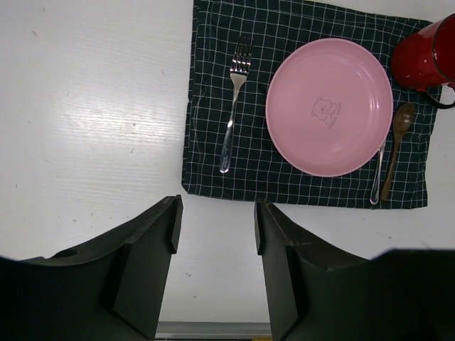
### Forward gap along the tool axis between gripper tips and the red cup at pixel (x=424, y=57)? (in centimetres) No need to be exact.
27cm

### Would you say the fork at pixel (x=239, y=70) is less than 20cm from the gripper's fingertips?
No

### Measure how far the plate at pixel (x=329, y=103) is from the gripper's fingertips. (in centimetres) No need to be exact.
35cm

